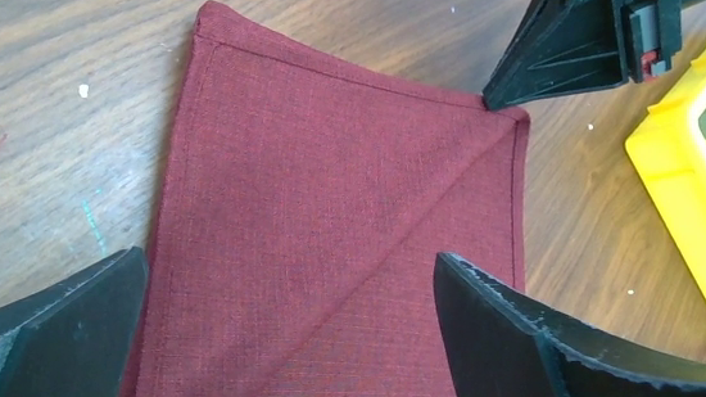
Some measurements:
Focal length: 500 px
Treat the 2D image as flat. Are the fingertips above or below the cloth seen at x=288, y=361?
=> above
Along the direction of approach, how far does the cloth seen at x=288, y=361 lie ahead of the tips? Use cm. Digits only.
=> 1.9
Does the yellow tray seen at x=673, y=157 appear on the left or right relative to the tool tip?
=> right
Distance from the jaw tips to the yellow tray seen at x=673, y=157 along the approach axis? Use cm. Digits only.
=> 20.5
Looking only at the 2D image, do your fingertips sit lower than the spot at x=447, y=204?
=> yes
